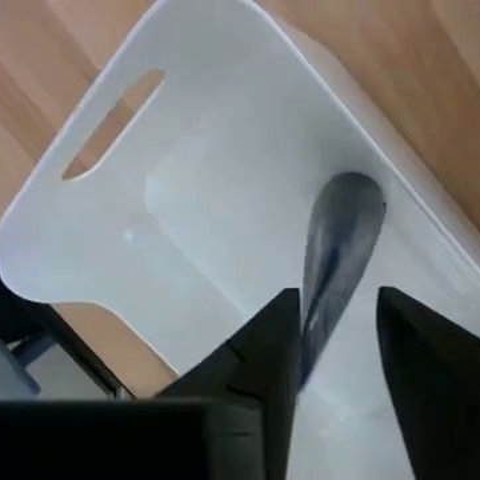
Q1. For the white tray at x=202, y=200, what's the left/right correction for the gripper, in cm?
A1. Left: 6.3 centimeters

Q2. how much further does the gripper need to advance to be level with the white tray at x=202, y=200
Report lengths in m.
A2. 0.115 meters

